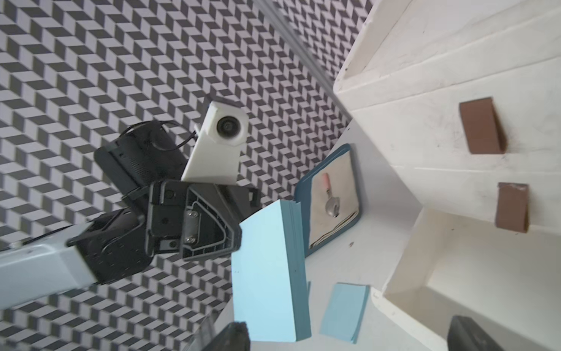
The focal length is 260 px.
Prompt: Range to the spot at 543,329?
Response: Roughly 17.5 cm

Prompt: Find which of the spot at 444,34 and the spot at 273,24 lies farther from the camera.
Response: The spot at 273,24

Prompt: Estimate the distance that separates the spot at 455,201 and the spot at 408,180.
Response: Roughly 4.9 cm

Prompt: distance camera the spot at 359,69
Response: Roughly 24.6 cm

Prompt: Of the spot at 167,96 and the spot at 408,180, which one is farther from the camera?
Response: The spot at 167,96

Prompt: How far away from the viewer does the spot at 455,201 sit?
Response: Roughly 22.0 cm

